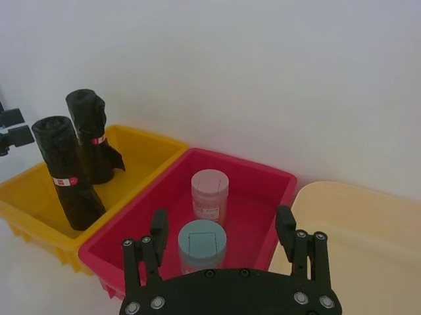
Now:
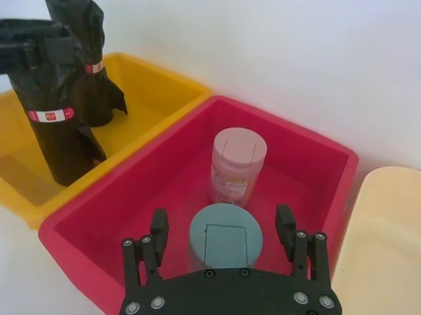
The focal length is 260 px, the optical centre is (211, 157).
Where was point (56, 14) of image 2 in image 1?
[74, 108]
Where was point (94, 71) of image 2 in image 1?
[99, 142]
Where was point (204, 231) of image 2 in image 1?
[188, 237]
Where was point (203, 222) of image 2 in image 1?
[187, 232]
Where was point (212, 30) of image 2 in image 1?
[182, 103]
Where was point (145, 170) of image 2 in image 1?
[144, 208]
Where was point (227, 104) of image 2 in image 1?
[200, 153]
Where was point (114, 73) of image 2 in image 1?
[113, 140]
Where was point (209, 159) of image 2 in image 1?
[192, 196]
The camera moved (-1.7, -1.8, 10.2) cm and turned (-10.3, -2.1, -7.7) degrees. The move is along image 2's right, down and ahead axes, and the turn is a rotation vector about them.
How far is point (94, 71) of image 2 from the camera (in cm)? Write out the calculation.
Same point in image 1: (99, 142)
Lens distortion: small
Without the rotation = (99, 142) rotated by (10.3, 2.1, 7.7) degrees = (113, 80)
Disparity in x = 113 - 94 = 19 px
Pixels from centre = 113 - 211 = -98 px
Depth = (focal length × move right - pixels from centre × move ahead) / disparity = (260 × (-1.7) - (-98) × 10.2) / 19 = (-442 - (-999.6)) / 19 = 557.6 / 19 = 29.3 cm
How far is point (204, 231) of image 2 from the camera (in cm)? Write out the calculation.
Same point in image 1: (188, 237)
Lens distortion: small
Without the rotation = (188, 237) rotated by (10.3, 2.1, 7.7) degrees = (191, 185)
Disparity in y = 185 - 231 = -46 px
Pixels from centre = 185 - 157 = 28 px
Depth = (focal length × move down - pixels from centre × move ahead) / disparity = (260 × (-1.8) - 28 × 10.2) / (-46) = (-468 - 285.6) / (-46) = -753.6 / (-46) = 16.4 cm
